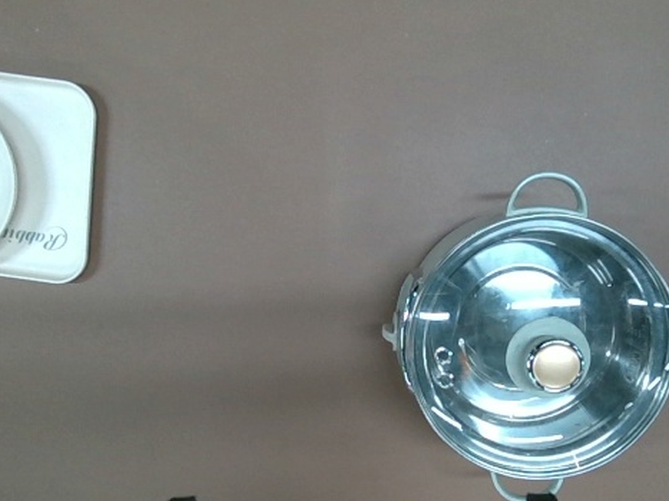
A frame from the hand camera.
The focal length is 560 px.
**Is the left half of the image free of the pot lid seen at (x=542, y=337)?**
Yes

**In standard image coordinates, is the x value of the pot lid less than half the image width?**
No

